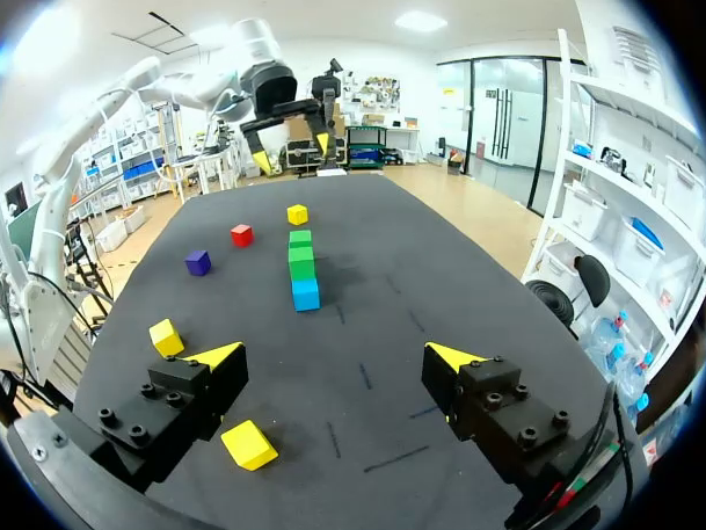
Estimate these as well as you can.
What depth would a depth sensor at the camera report for pixel (271, 275)? (Unit: centimetres)
Answer:
Approximately 35.0 centimetres.
Is pixel (329, 313) less than 22 centimetres from the camera? Answer yes or no.
Answer:
No.
From this vantage point, how far off is pixel (308, 360)? (Unit: centimetres)
Answer:
Approximately 23.6 centimetres.
what depth is pixel (371, 263) at
(Unit: centimetres)
Answer:
Approximately 38.0 centimetres.
Where along the depth axis is pixel (289, 462), counting from the camera? (Unit: centimetres)
Answer:
Approximately 14.6 centimetres.
